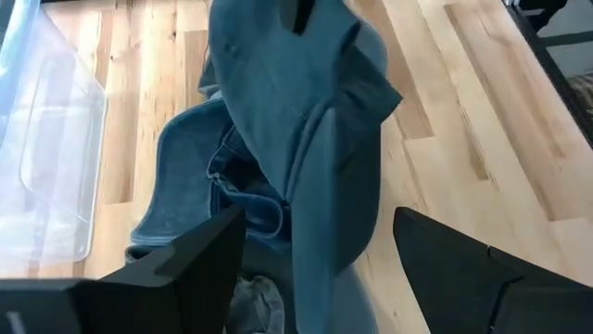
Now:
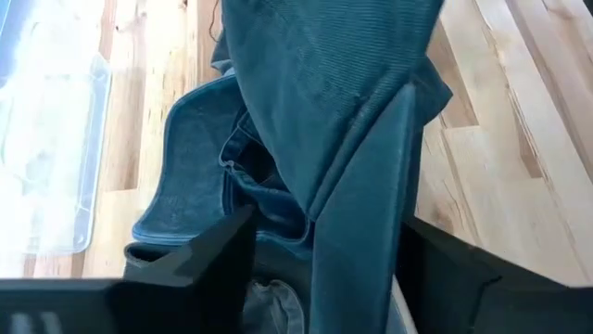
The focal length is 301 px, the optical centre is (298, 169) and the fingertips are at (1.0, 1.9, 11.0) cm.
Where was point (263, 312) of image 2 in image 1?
[248, 306]
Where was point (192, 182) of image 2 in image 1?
[182, 193]
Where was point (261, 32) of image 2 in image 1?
[241, 71]
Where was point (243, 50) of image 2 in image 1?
[228, 84]
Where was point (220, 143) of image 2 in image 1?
[208, 158]
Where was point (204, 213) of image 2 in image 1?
[194, 220]
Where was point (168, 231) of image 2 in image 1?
[163, 234]
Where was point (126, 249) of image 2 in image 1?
[126, 252]
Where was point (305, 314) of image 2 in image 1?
[285, 306]
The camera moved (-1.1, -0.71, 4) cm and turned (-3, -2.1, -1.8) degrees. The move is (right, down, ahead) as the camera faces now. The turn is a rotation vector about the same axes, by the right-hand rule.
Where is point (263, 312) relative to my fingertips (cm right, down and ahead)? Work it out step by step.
Match in image 1: (248, 306)
Lens distortion: small
Corrected for the turn = (248, 306) rotated by (3, 2.1, 1.8) degrees = (256, 285)
Disparity in y = 285 - 312 = -27 px
Pixels from centre = 285 - 169 = 116 px
Depth = (focal length * move down - pixels from centre * move ahead) / disparity = (301 * (-0.71) - 116 * 4) / (-27) = (-213.71 - 464) / (-27) = -677.71 / (-27) = 25.1 cm
Right of the camera = (x - centre x) * depth / focal length = (263 - 298) * 25.1 / 301 = -2.9 cm
Down from the camera = (y - centre y) * depth / focal length = (312 - 169) * 25.1 / 301 = 11.9 cm
From the fingertips = (right, down, depth) - fingertips = (-2.9, 11.9, 25.1) - (1.0, 1.9, 11.0) = (-3.9, 10.0, 14.1) cm
If I closed now, would that point be between the fingertips? no
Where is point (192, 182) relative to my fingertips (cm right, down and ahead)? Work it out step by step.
Match in image 1: (182, 193)
Lens distortion: small
Corrected for the turn = (182, 193) rotated by (3, 2.1, 1.8) degrees = (194, 174)
Disparity in y = 174 - 182 = -8 px, too small to triangulate
Estimated depth: about 26.7 cm
Right of the camera = (x - centre x) * depth / focal length = (192 - 298) * 26.7 / 301 = -9.4 cm
Down from the camera = (y - centre y) * depth / focal length = (182 - 169) * 26.7 / 301 = 1.2 cm
From the fingertips = (right, down, depth) - fingertips = (-9.4, 1.2, 26.7) - (1.0, 1.9, 11.0) = (-10.4, -0.7, 15.7) cm
If I closed now, would that point be between the fingertips? no
